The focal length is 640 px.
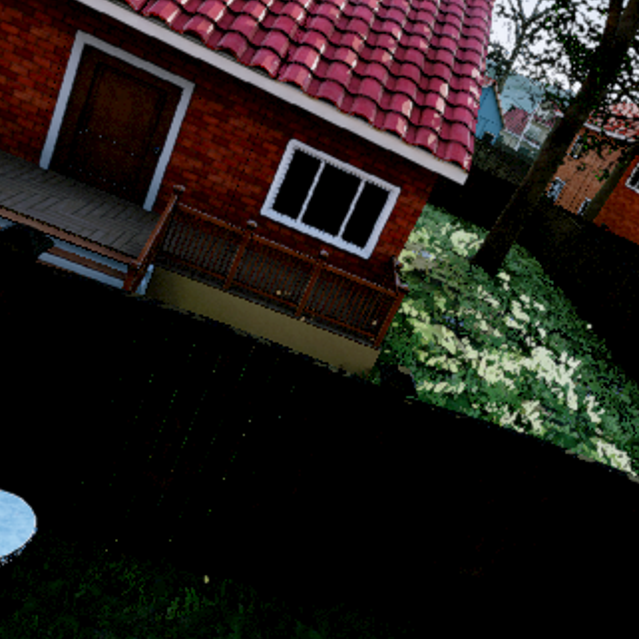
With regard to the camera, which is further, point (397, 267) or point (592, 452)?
point (592, 452)

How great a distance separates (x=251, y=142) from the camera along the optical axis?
10802 mm

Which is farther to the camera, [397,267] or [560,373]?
[560,373]

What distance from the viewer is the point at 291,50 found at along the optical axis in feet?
33.6

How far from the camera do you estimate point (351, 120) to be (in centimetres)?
994

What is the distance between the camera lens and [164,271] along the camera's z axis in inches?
381

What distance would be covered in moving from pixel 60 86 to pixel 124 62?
104cm

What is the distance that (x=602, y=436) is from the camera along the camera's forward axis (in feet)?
40.4

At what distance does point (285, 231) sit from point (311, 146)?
5.11ft

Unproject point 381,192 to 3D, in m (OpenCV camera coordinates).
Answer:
(1.15, -2.24, 11.01)

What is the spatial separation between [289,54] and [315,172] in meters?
1.88

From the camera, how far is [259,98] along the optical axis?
10.5m

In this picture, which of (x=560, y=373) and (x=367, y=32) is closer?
(x=367, y=32)

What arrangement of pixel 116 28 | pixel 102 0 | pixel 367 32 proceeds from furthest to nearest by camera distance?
pixel 367 32
pixel 116 28
pixel 102 0

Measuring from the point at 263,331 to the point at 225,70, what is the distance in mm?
3909

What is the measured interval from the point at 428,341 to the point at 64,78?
302 inches

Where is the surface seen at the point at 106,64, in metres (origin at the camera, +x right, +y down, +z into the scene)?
(-3.13, -3.96, 10.55)

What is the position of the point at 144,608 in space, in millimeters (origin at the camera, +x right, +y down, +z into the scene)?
(-1328, 2309, 5585)

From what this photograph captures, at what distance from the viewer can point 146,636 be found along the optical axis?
5.60 metres

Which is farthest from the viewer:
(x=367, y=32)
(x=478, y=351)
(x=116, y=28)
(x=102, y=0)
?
(x=478, y=351)

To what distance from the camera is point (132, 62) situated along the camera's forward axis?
10.4 m

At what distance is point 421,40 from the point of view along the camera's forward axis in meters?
11.5

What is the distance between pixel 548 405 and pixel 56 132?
10.2 metres
